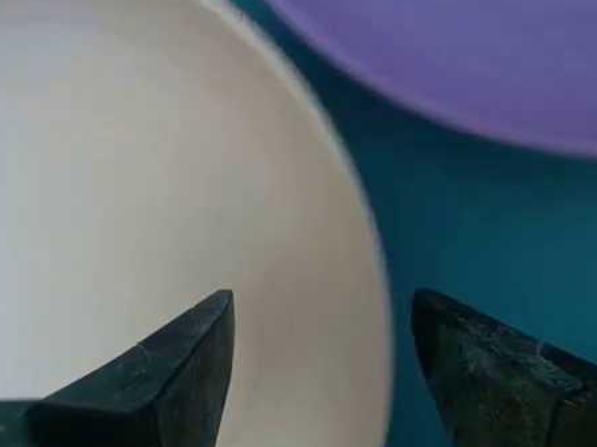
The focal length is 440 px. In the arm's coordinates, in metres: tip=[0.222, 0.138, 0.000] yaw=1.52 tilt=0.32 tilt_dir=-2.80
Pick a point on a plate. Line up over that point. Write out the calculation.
Plate: pixel (373, 326)
Spot straight below the gripper: (330, 307)
Offset right in the image ≈ 0.011 m
Offset up in the image ≈ -0.003 m
Image right, in the arm's axes = (cos(yaw), sin(yaw)) = (cos(1.52), sin(1.52)) = (0.051, 0.999)
Image up, in the arm's axes = (-sin(yaw), cos(yaw)) = (-0.999, 0.051)
Move = offset right × image right + offset up × image up = 0.011 × (0.051, 0.999) + (-0.003) × (-0.999, 0.051) = (0.004, 0.011) m
Goal = tip + move = (0.222, 0.138) + (0.004, 0.011) = (0.226, 0.149) m
Length of the move = √(0.004² + 0.011²) = 0.012 m
Lined up to begin with (within 0.02 m)? 0.012 < 0.02, so yes
